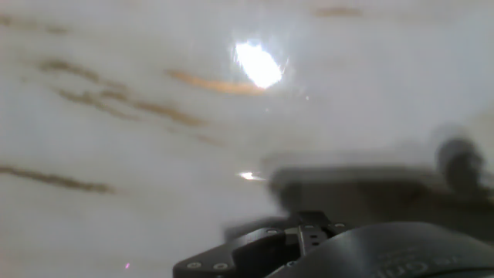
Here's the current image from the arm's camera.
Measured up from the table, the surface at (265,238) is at 0.104 m.
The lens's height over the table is 0.232 m.
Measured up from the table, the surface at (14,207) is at 0.000 m.
